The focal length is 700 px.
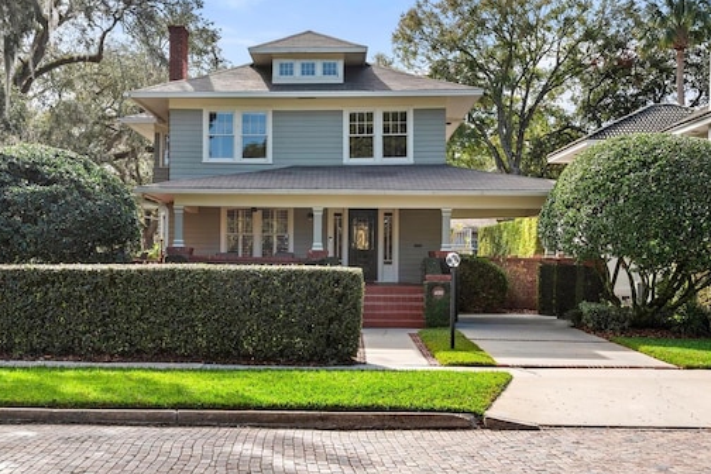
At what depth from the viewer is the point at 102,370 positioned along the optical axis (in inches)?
381

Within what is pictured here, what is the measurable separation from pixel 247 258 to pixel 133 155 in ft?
64.8

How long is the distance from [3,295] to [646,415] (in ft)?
30.4

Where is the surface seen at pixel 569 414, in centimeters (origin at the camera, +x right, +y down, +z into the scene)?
(238, 197, 789)

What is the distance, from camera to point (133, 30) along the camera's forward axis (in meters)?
28.0

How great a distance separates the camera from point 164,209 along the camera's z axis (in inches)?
888

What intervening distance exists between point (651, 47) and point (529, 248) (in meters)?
16.3

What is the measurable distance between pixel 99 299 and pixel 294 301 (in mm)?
3071

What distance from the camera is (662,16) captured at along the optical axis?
115ft

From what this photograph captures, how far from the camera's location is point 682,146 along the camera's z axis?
14.3 meters

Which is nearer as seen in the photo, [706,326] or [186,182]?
[706,326]

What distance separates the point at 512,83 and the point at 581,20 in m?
4.47

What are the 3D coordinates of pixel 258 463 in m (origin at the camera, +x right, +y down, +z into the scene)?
(-0.80, 1.87, 5.81)

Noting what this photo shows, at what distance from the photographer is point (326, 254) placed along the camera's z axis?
1731cm

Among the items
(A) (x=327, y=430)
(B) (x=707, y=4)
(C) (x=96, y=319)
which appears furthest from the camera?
(B) (x=707, y=4)

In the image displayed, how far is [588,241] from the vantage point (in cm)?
1438

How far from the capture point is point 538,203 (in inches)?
712

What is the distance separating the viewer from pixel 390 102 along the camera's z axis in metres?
19.7

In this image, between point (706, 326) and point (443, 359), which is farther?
point (706, 326)

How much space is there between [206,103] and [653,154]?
11.8m

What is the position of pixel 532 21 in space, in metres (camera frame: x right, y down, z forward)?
(8.81, -10.72, 34.89)

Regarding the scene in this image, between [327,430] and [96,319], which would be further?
[96,319]

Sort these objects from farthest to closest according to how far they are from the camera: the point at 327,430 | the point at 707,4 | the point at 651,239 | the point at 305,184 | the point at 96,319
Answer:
1. the point at 707,4
2. the point at 305,184
3. the point at 651,239
4. the point at 96,319
5. the point at 327,430
